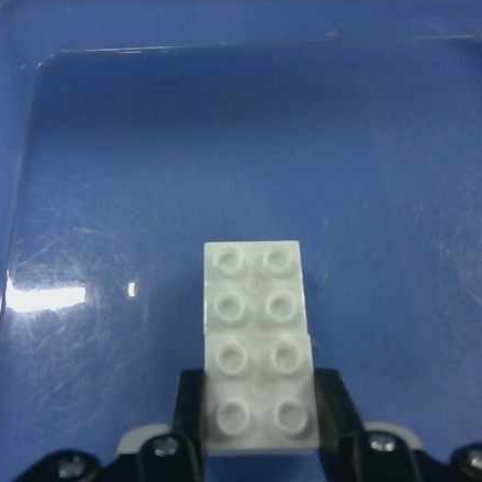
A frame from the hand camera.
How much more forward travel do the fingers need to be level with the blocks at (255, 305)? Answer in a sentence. In the pointing direction, the distance still to close between the jaws and the blocks at (255, 305) is 0.5 centimetres.
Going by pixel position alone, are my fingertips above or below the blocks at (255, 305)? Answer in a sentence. The fingertips appear below the blocks at (255, 305) in the picture.
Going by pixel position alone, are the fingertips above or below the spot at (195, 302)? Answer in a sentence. In the photo, the fingertips are below the spot at (195, 302).
